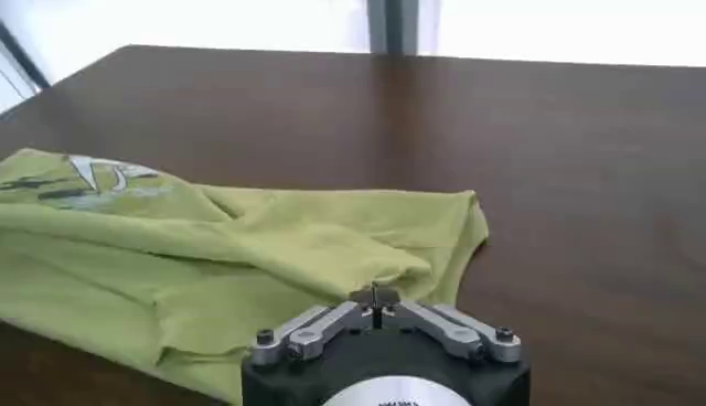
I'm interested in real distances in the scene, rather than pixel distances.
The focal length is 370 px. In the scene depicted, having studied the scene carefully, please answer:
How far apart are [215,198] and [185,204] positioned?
2.9 cm

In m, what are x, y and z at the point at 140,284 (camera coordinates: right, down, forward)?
(-0.188, 0.064, 0.314)

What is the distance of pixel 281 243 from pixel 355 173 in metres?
0.130

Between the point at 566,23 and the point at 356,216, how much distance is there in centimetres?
61.8

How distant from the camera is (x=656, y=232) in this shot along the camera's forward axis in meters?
0.308

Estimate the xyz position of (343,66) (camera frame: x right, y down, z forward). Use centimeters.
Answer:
(-2.3, -23.4, 59.5)

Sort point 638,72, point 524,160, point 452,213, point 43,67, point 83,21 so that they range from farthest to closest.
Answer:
point 43,67 → point 83,21 → point 638,72 → point 524,160 → point 452,213

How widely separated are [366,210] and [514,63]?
1.213ft

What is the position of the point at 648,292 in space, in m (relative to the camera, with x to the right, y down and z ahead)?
(0.219, 0.062, 0.272)

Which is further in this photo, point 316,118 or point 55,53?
point 55,53

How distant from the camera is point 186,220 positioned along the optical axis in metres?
0.348

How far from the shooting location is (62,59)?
1.090m

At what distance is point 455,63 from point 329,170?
297 millimetres

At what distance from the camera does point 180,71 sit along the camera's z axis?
2.159 ft

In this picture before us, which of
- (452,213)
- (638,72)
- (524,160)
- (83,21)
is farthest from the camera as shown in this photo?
(83,21)

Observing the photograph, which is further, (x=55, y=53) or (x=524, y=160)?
(x=55, y=53)

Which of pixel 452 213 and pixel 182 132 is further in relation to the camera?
pixel 182 132

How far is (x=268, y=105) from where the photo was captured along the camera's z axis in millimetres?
534

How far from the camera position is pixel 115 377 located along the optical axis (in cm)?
27.1

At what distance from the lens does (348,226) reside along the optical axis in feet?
1.097

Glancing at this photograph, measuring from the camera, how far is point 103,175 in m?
0.401

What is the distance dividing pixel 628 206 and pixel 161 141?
1.801 feet

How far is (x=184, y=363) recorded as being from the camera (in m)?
0.260
